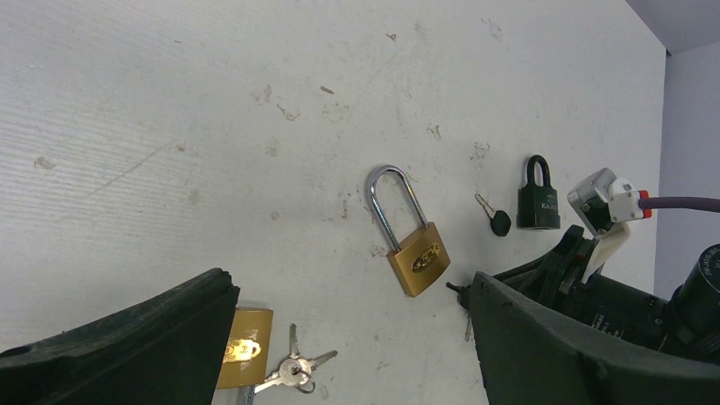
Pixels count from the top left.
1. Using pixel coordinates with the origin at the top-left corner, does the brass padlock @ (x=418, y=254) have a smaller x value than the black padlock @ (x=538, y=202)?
yes
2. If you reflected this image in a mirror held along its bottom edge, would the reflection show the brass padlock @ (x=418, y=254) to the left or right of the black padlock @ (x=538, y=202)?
left
